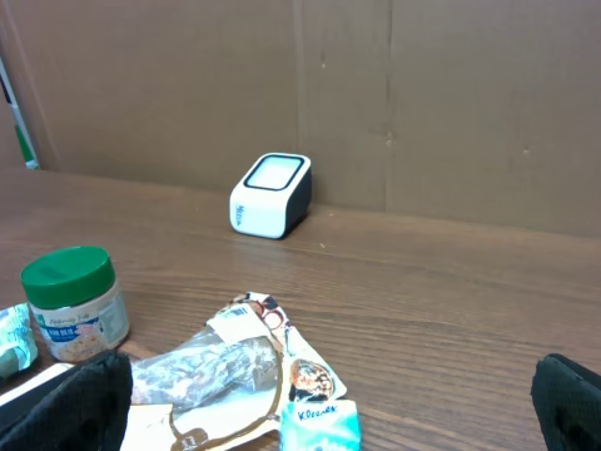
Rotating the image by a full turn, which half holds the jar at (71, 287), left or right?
left
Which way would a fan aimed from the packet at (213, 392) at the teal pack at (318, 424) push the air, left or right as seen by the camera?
right
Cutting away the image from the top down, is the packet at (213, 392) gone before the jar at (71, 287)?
no
